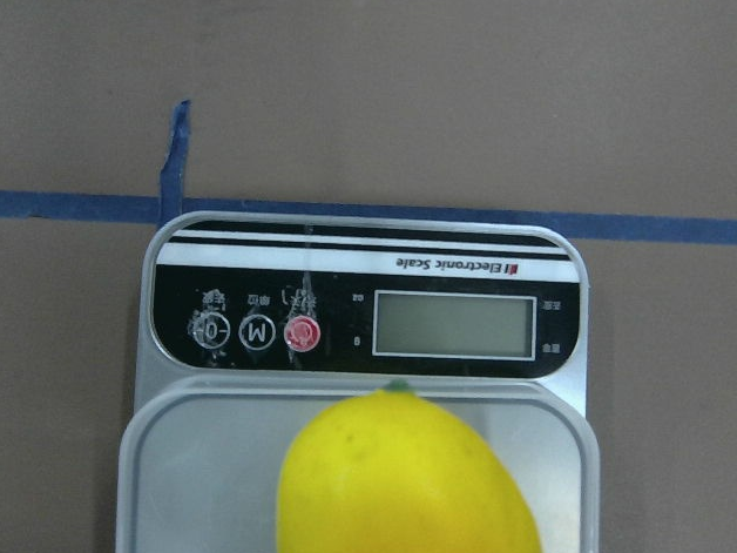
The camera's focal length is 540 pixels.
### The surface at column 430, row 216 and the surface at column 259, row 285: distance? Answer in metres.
0.069

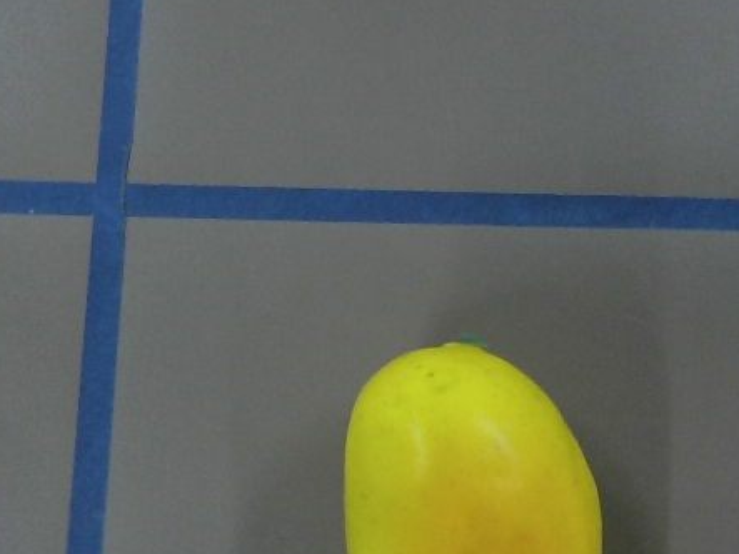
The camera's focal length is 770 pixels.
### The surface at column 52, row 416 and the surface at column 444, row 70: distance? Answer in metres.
0.152

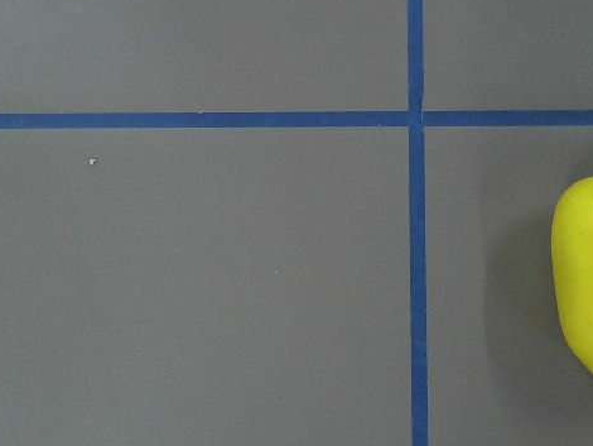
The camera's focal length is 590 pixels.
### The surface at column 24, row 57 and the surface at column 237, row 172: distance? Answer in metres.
0.162

